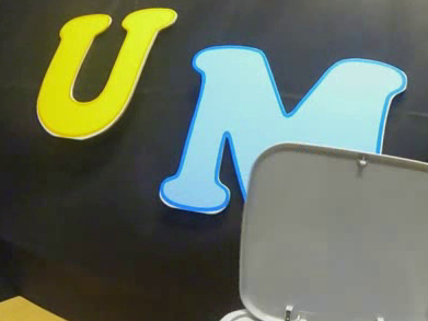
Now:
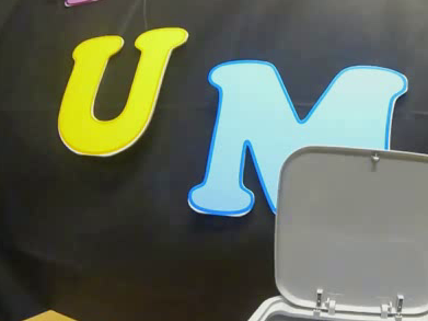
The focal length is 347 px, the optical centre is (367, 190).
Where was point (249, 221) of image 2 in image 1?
[223, 220]
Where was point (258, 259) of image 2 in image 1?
[229, 263]
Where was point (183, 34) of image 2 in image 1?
[172, 15]
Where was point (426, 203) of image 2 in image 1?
[417, 215]
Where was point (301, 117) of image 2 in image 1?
[287, 110]
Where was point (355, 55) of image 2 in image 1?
[352, 47]
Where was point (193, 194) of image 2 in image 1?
[165, 186]
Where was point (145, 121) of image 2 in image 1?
[122, 104]
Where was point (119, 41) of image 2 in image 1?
[107, 19]
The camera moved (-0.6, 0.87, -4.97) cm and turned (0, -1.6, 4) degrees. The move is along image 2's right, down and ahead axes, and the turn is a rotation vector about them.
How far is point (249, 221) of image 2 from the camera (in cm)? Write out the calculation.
In image 1: (223, 220)
Lens distortion: too large to triangulate
Estimated depth ≈ 56.4 cm
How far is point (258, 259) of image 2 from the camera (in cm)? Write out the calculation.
In image 1: (229, 263)
Lens distortion: too large to triangulate
Estimated depth ≈ 56.8 cm
